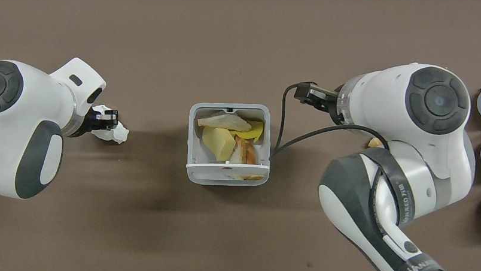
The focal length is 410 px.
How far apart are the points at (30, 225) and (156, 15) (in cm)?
52.4
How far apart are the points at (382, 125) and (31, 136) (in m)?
0.44
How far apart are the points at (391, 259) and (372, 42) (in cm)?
63.3
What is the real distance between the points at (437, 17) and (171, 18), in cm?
59.9
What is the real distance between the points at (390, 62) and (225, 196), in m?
0.47
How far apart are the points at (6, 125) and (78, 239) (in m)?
0.41
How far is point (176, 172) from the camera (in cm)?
87.5
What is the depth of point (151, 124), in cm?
88.8
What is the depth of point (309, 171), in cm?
87.9
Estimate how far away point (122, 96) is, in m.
0.89
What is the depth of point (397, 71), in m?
0.46
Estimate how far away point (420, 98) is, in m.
0.42
